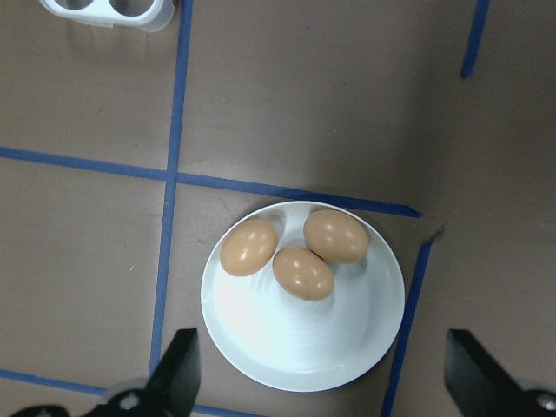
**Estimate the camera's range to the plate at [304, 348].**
About 38.4 centimeters.

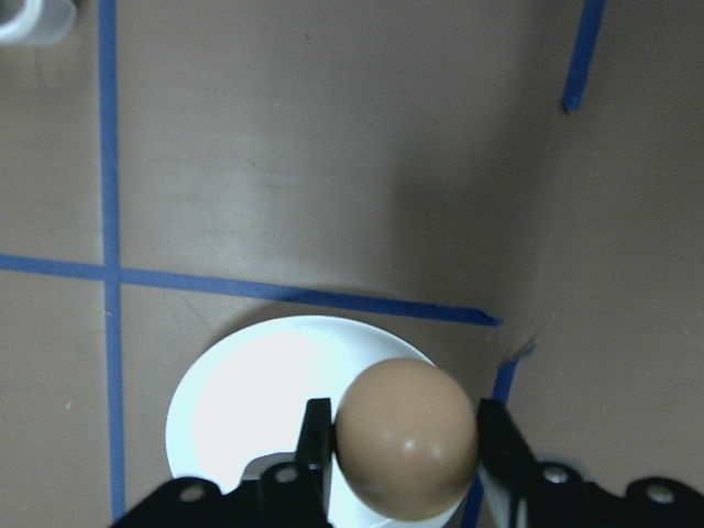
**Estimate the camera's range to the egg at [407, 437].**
About 12.8 centimeters.

